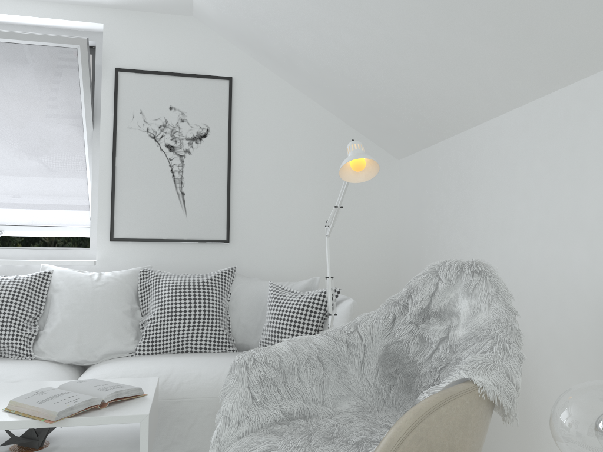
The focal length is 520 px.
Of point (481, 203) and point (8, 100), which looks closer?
point (481, 203)

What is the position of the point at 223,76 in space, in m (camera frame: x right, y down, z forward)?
(-0.50, -0.96, 3.36)

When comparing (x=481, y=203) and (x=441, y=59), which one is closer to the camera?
(x=441, y=59)

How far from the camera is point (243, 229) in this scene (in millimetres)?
3352

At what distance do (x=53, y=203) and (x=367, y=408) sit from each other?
2761 mm

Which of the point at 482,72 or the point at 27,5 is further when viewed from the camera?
the point at 27,5

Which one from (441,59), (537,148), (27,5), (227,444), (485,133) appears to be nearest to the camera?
(227,444)

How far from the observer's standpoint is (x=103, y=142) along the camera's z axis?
3203 mm

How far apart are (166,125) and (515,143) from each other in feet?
6.74

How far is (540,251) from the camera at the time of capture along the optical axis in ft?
6.92

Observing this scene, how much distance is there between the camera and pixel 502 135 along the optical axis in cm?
239

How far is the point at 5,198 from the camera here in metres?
3.46

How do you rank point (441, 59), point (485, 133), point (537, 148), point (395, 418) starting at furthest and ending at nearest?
point (485, 133) → point (441, 59) → point (537, 148) → point (395, 418)

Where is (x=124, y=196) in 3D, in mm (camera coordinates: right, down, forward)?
(-1086, -179, 3205)

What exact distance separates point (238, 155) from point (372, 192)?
930 millimetres

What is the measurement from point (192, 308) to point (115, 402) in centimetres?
109

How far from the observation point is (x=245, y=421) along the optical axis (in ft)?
4.92

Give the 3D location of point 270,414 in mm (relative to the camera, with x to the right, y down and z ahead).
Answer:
(-91, 555, 1535)

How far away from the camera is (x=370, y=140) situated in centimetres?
355

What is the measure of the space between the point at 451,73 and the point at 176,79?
1.77 metres

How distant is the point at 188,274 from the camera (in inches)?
116

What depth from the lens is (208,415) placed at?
7.25 feet

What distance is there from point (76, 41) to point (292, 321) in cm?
209
